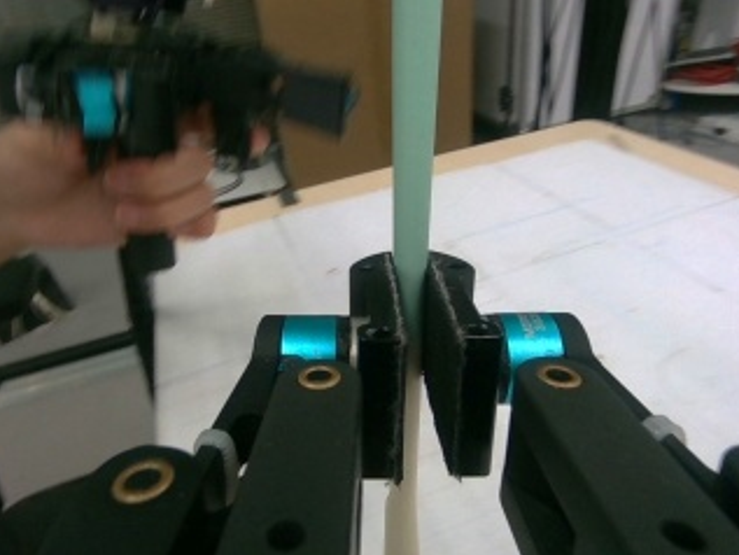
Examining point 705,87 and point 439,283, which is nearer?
point 439,283

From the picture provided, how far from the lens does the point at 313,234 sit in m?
0.481

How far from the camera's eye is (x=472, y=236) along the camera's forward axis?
446 mm

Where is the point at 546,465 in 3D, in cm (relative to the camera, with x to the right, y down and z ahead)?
(2.1, 2.3, 6.2)

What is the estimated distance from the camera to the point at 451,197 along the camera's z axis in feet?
1.696

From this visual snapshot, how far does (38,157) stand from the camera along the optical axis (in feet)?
0.883

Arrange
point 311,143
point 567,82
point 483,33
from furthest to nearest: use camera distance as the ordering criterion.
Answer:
point 483,33 > point 311,143 > point 567,82

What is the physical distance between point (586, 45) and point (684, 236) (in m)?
1.088

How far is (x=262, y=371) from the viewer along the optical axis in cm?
7.9

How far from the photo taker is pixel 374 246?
451mm

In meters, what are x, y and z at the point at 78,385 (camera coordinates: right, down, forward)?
(-0.732, 0.273, 1.244)

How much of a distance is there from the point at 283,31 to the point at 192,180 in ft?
5.341

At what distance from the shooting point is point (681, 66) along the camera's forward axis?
97.37 inches

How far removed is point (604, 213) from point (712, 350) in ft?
0.597

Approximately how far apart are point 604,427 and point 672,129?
2.726 m

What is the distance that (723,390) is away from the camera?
279 mm

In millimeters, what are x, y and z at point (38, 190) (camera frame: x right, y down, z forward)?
(-189, -50, 282)

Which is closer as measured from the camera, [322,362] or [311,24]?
[322,362]

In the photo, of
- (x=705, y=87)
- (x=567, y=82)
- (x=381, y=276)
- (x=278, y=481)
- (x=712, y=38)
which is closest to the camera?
(x=278, y=481)

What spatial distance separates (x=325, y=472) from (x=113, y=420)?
126.7 centimetres

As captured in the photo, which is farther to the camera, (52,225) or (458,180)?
(458,180)

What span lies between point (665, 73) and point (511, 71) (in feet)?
3.130

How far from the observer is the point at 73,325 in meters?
1.462
